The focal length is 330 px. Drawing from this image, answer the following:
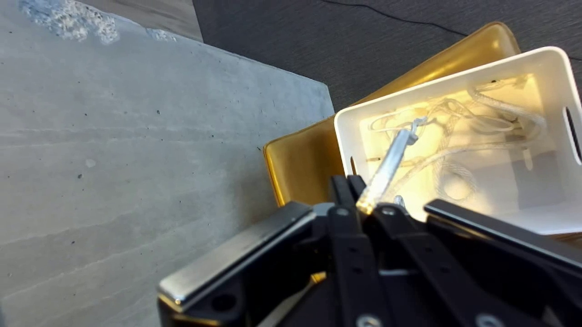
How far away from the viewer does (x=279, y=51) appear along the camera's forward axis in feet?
6.048

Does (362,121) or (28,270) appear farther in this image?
(362,121)

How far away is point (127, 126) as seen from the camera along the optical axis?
577 mm

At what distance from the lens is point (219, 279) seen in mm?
92

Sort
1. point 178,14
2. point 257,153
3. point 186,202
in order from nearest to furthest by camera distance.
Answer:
point 186,202
point 257,153
point 178,14

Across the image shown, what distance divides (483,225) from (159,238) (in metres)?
0.556

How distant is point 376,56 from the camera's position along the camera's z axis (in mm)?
1599

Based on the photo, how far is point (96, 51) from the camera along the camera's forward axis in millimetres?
564

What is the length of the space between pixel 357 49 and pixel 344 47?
6.6cm

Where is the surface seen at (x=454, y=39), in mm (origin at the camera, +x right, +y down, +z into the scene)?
(696, -529, 1420)

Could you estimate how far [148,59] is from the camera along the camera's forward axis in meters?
0.664

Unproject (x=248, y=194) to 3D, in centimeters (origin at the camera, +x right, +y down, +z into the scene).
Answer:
(-10.6, 7.7, 83.9)

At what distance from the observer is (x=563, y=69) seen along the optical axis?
53.8 centimetres

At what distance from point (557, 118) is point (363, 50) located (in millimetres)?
1137

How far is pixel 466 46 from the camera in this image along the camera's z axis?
74.4 cm

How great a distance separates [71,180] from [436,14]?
149.9cm

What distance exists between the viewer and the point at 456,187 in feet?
2.410

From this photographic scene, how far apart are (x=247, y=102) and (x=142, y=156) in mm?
424

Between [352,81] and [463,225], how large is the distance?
1631 millimetres

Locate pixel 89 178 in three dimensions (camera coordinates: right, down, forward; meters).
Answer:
(-0.298, 0.022, 0.496)

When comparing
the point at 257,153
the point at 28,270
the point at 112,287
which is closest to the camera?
the point at 28,270

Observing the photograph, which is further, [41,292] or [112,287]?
[112,287]

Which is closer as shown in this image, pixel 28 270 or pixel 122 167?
pixel 28 270
